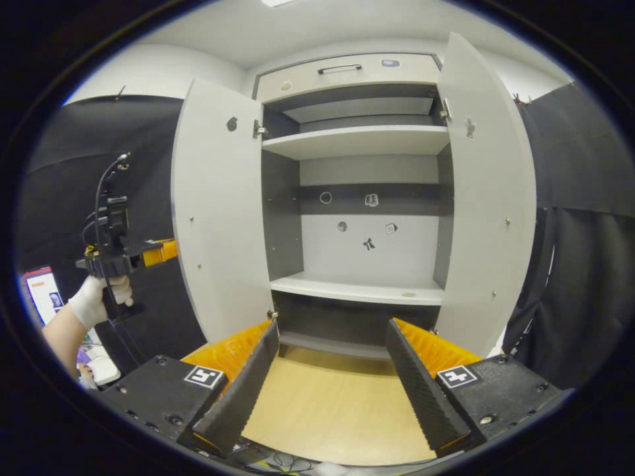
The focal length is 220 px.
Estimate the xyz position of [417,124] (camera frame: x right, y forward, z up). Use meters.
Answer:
(0.334, 0.574, 0.447)

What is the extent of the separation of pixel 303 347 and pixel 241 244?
1.473ft

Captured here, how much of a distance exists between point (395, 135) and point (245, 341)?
510 millimetres

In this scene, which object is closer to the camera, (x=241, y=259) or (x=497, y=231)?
(x=497, y=231)

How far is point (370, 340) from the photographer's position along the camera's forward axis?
0.653m

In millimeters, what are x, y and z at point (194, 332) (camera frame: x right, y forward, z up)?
(-705, 940, -592)

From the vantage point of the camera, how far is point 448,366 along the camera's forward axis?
0.232 feet

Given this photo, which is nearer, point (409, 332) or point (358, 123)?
point (409, 332)

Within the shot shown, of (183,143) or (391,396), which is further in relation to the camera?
(391,396)

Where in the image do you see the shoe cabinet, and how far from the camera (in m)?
[360,178], 0.701 m

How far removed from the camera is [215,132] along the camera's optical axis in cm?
37.1

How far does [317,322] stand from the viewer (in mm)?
754

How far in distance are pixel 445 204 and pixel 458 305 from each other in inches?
13.10

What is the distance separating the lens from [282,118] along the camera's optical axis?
23.31 inches

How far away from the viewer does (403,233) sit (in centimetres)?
70.0

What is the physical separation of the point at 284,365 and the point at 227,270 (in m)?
0.497

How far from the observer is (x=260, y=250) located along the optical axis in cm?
57.1

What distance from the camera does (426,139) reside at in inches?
16.11
